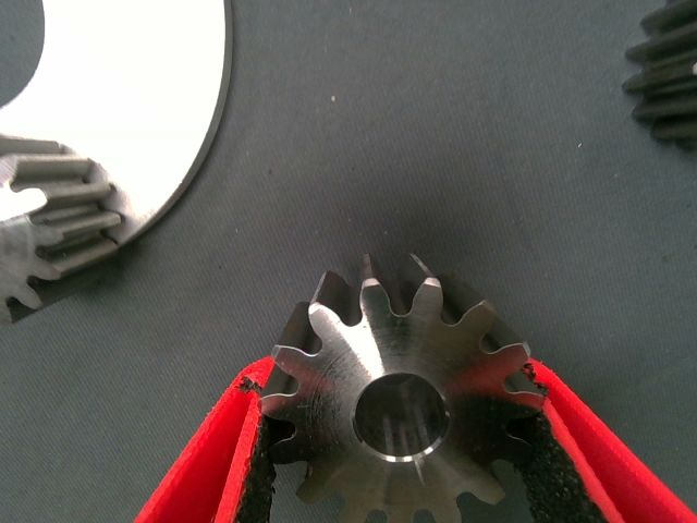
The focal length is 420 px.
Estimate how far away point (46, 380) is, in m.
0.126
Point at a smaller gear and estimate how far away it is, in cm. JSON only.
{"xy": [54, 222], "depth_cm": 9.7}
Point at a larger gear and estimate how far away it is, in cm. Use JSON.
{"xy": [437, 418], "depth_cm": 7.4}
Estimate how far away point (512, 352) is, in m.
0.072
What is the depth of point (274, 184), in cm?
11.8
